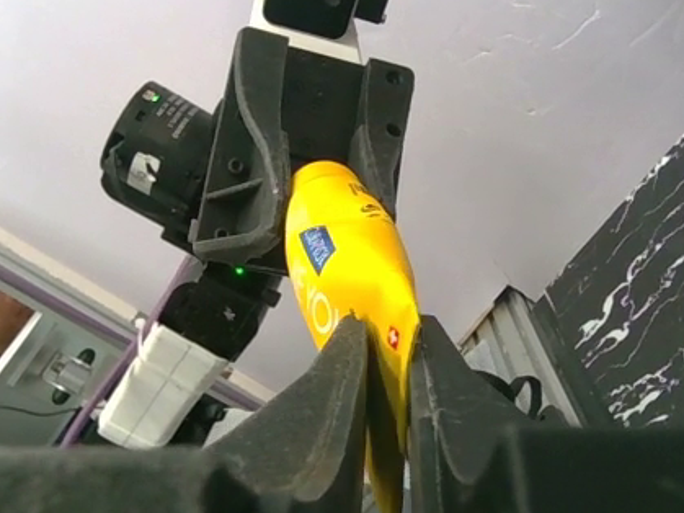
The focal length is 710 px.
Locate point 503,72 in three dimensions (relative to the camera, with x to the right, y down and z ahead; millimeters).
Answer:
(170, -193, 727)

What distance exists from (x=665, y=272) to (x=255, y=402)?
0.484 m

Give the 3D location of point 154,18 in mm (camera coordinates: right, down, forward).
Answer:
(-187, -239, 721)

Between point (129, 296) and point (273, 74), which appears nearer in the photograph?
point (273, 74)

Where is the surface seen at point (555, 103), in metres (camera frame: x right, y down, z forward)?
(0.229, -0.163, 0.736)

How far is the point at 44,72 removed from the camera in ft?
2.455

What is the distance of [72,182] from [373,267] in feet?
2.331

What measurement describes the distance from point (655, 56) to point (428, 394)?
2.386 ft

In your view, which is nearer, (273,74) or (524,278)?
(273,74)

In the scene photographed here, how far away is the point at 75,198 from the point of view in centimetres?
80.6

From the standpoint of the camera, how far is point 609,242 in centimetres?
70.1

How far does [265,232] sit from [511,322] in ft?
1.967

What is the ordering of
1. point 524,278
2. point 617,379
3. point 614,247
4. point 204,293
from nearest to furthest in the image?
point 204,293 < point 617,379 < point 614,247 < point 524,278

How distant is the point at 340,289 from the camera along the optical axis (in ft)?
0.523

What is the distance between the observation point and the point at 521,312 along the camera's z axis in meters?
0.782

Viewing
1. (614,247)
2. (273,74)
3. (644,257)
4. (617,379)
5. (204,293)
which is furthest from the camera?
(614,247)

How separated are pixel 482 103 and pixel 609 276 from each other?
0.225 m

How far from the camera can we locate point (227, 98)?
0.299 metres

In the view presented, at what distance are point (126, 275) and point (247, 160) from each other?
0.587 meters

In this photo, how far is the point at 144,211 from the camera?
382 mm

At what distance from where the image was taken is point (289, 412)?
0.303 ft

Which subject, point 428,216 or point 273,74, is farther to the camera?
point 428,216

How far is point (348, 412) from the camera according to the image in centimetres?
9.2
